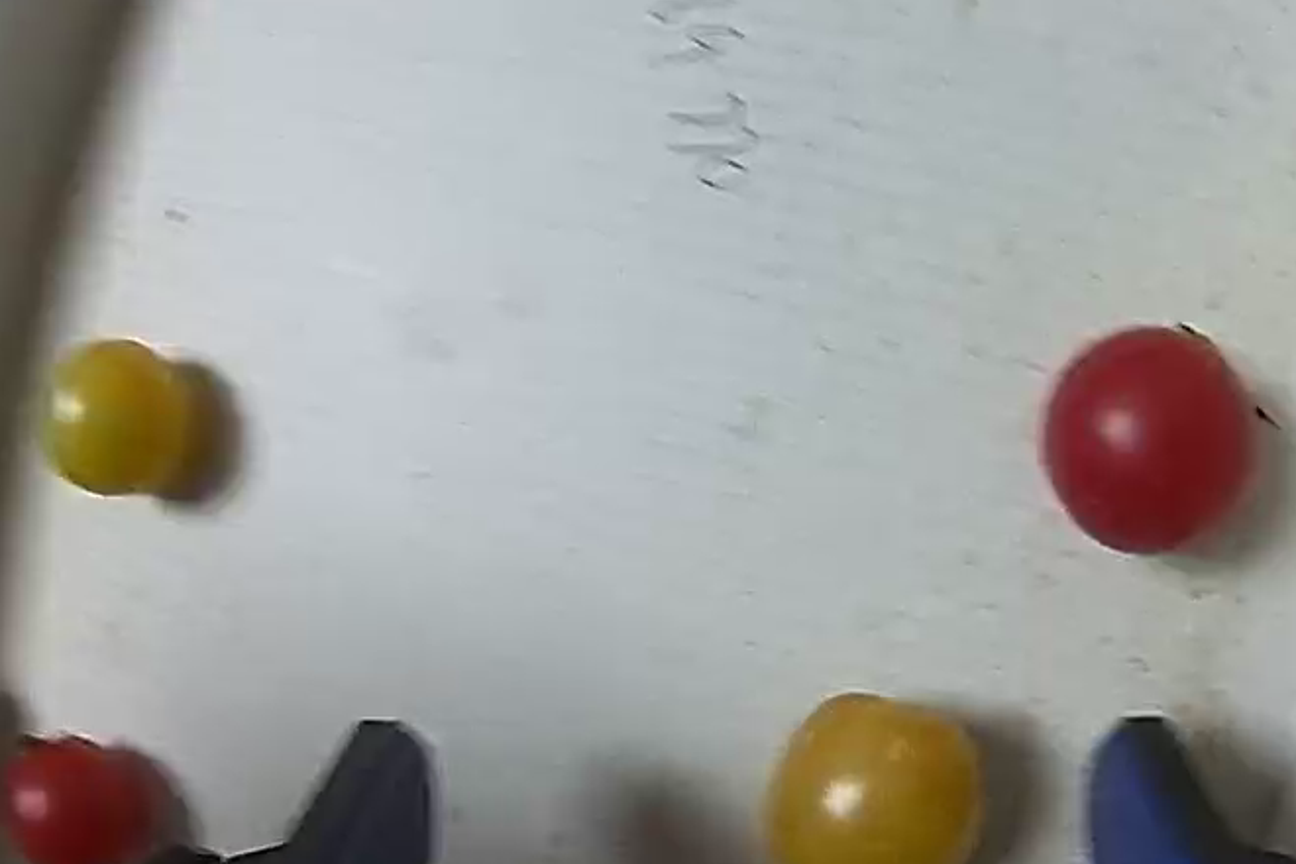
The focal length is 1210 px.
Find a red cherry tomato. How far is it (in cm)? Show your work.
Location: (1151, 419)
Edges: (1089, 348), (1209, 530)
Size in pixels = sqrt((1209 - 1089)**2 + (530 - 348)**2) = 218 px
Actual size ~ 2.2 cm
Distance = focal length * actual size / size in pixels = 1210 * 2.2 / 218 = 12.2 cm
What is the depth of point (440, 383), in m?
0.15
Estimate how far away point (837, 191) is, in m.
0.14
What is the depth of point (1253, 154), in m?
0.13
